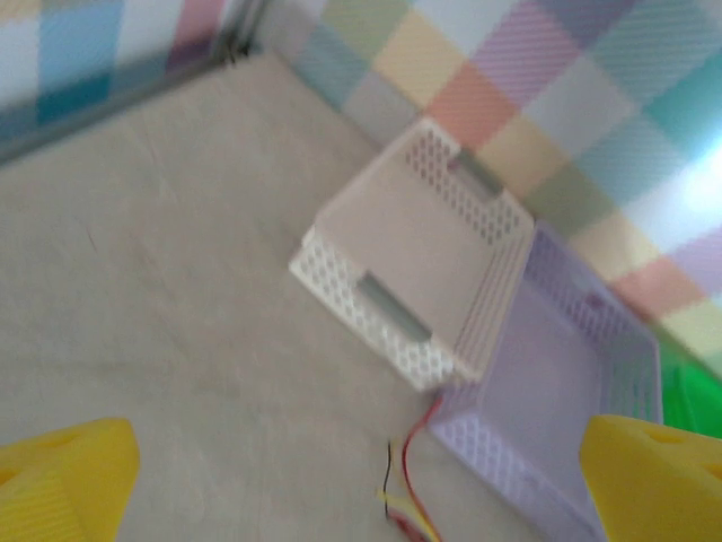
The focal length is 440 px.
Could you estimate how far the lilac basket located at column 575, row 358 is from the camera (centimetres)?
62.3 centimetres
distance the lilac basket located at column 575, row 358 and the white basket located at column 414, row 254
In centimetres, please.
29.0 centimetres
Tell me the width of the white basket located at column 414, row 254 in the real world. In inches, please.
8.2 inches
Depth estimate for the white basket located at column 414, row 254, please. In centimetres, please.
54.5 centimetres
